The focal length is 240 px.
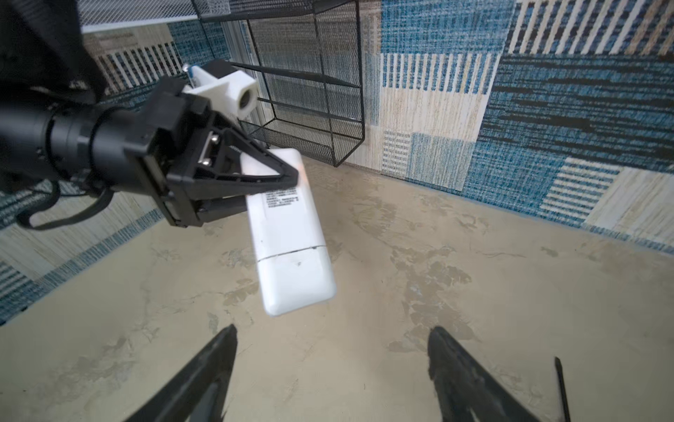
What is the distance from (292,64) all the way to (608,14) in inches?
21.84

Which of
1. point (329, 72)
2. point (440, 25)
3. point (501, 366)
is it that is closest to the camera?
point (501, 366)

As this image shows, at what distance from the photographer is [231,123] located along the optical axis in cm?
18.8

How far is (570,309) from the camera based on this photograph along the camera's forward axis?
1.076ft

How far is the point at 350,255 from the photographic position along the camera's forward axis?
0.43 m

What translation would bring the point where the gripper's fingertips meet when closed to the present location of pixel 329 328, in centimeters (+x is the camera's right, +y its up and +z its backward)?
(-0.4, -11.1, -24.7)

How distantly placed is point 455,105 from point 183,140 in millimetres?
479

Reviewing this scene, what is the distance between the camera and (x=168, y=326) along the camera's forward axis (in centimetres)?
37.0

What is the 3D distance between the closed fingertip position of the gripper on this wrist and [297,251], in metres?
0.09

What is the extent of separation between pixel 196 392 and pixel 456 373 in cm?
7.8

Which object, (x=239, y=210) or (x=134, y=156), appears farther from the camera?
(x=239, y=210)

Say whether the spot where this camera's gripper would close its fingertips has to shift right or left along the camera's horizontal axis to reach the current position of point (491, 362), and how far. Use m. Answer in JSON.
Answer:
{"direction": "right", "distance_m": 0.197}

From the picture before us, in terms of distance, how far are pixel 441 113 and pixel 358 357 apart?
44.6 cm

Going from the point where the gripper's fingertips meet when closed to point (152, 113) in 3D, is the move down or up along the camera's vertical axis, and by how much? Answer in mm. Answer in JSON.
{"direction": "up", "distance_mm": 105}

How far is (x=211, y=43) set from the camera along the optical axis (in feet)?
2.06

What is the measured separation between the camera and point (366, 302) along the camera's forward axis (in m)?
0.36

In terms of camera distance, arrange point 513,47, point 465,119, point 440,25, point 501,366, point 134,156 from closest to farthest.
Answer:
point 134,156 → point 501,366 → point 513,47 → point 440,25 → point 465,119

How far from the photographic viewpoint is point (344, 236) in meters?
0.47

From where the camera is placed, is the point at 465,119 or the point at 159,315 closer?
the point at 159,315

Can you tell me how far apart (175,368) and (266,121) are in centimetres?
64.6

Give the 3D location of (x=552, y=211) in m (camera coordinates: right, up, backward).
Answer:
(0.430, -0.006, -0.464)

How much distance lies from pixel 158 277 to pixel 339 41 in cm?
57.4

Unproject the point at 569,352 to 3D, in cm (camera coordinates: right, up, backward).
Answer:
(29.3, -16.7, -29.3)

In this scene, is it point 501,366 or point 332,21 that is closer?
point 501,366

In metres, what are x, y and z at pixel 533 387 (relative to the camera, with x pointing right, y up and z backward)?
(0.229, -0.192, -0.272)

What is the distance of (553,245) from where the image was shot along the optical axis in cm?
40.4

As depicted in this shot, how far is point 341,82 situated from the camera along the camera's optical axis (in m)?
0.50
